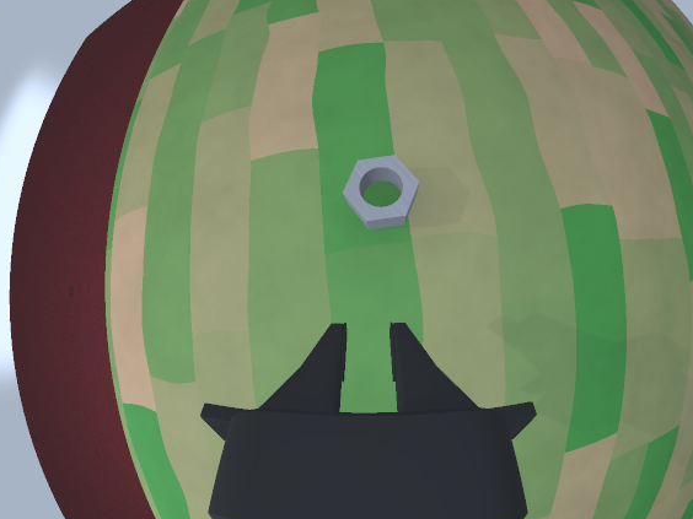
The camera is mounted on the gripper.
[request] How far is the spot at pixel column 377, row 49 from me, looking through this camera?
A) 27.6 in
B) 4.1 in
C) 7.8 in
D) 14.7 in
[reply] C
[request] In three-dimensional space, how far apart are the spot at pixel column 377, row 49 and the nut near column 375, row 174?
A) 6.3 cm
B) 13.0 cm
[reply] B
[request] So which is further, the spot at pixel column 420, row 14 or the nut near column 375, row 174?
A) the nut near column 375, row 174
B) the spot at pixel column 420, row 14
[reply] B
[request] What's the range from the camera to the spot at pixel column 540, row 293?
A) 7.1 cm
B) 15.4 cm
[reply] B
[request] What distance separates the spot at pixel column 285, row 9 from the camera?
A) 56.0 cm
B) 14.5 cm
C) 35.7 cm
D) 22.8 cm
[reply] D
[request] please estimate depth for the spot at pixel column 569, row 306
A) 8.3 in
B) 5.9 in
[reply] B
